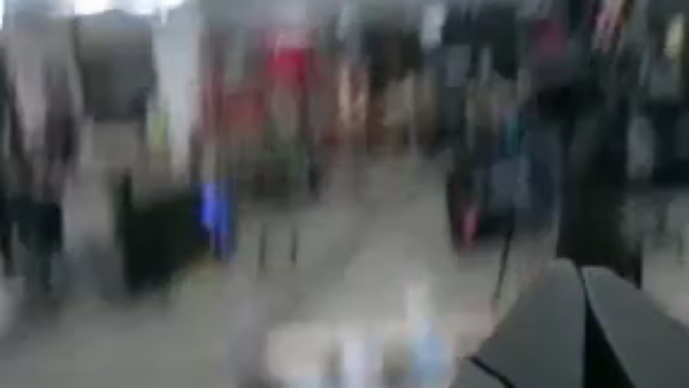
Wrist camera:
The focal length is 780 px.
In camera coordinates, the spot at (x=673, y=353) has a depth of 0.07 m.
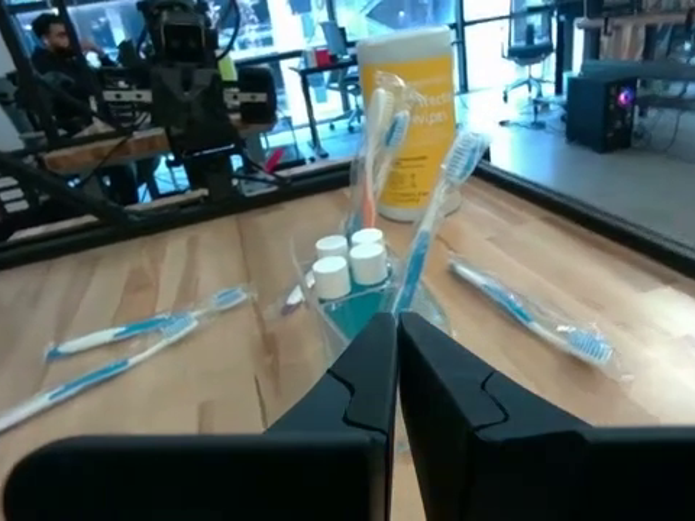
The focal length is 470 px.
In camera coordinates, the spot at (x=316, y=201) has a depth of 0.69 m.
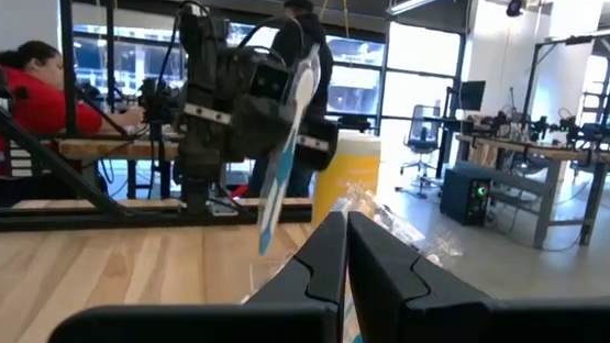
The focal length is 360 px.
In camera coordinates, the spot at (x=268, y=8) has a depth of 4.14 m.
